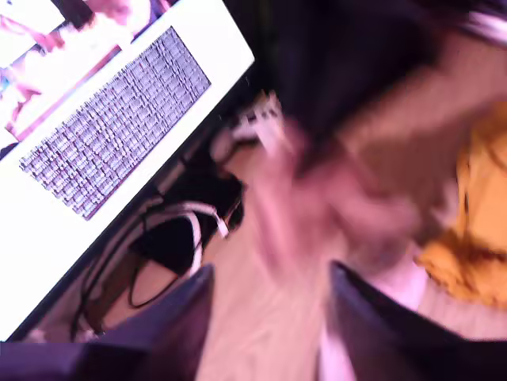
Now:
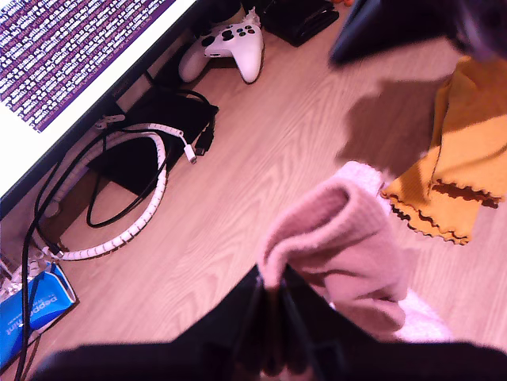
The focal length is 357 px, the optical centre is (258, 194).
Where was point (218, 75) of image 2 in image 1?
[245, 153]
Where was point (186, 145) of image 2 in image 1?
[220, 223]
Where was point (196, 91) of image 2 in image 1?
[225, 170]
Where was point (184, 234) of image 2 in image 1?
[222, 312]
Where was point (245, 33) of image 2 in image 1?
[269, 117]
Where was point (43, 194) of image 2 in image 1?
[89, 279]
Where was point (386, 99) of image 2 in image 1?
[408, 168]
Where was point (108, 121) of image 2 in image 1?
[148, 205]
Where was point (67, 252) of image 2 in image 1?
hidden
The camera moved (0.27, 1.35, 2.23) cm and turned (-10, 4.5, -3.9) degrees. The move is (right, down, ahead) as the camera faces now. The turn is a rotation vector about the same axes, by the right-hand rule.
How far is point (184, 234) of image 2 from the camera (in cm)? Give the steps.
In image 1: (222, 312)
Lens distortion: small
Corrected for the turn = (222, 312) rotated by (10, -4.5, 3.9) degrees = (190, 243)
Parallax in y = 243 - 234 = 9 px, too small to triangulate
Depth by eye ≈ 44.4 cm
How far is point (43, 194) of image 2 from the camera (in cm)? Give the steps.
In image 1: (89, 279)
Lens distortion: small
Corrected for the turn = (89, 279) rotated by (10, -4.5, 3.9) degrees = (54, 205)
Parallax in x = 54 - 43 = 11 px
Pixels from centre = 54 - 258 = -204 px
Depth = (focal length * move right - pixels from centre * move ahead) / parallax = (357 * 0.27 - (-204) * 2.23) / 11 = (96.39 - (-454.92)) / 11 = 551.31 / 11 = 50.1 cm
